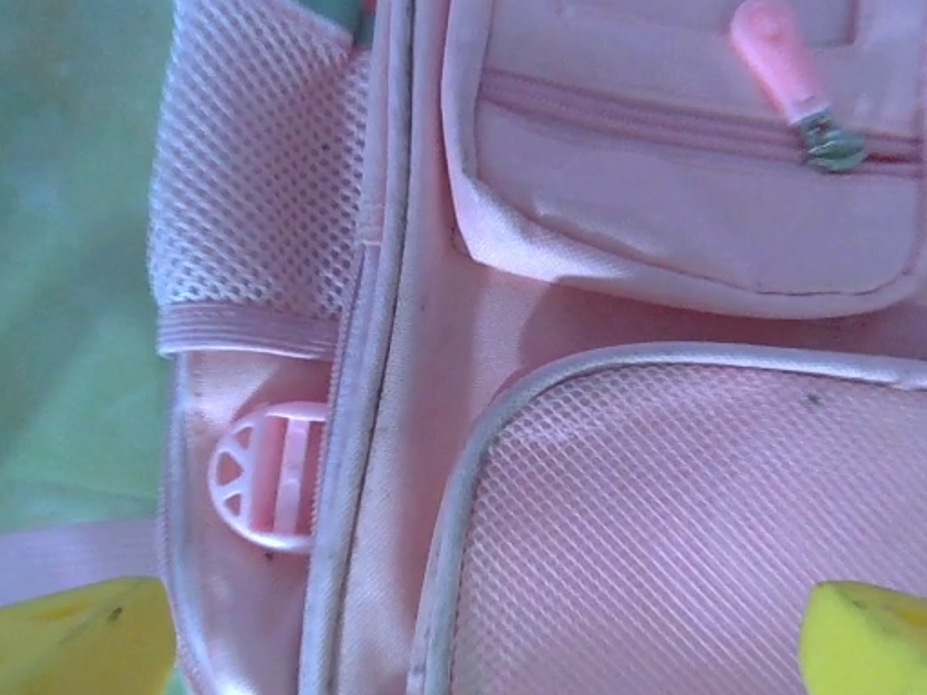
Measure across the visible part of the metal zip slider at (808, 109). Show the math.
Actual size ≈ 4.3 cm
Edges: (748, 1), (842, 170)
Size in pixels = √((842 − 748)² + (170 − 1)²) = 193 px
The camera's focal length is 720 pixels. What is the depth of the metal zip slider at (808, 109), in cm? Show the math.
Depth = focal length × actual size ÷ size in pixels = 720 × 4.3 ÷ 193 = 16.0 cm
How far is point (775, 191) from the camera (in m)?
0.153
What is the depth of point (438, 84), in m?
0.149
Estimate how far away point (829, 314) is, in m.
0.148
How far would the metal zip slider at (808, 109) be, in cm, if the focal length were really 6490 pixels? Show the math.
Depth = focal length × actual size ÷ size in pixels = 6490 × 4.3 ÷ 193 = 144.6 cm
